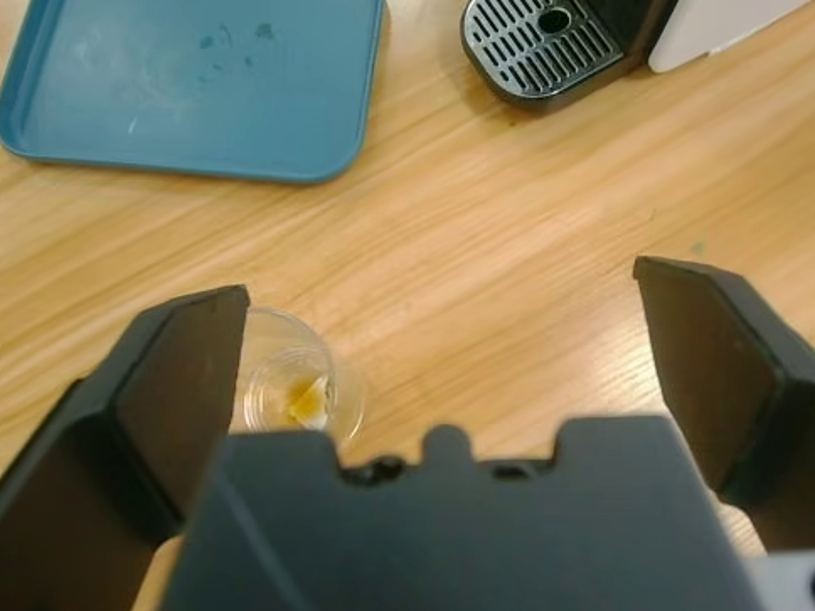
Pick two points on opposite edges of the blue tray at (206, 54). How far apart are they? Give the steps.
Physical span ≈ 24.0 cm
Edges: (19, 37), (373, 67)
Span in the image = √((373 - 19)² + (67 - 37)²) = 355 px
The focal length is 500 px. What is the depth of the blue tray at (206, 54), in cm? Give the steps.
Distance from the camera = focal length · physical span / span in the image = 500 · 24.0 / 355 = 33.8 cm
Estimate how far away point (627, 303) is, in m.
0.289
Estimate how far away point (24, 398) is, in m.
0.288
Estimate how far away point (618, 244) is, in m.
0.296
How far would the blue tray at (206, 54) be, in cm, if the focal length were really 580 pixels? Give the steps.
Distance from the camera = focal length · physical span / span in the image = 580 · 24.0 / 355 = 39.2 cm
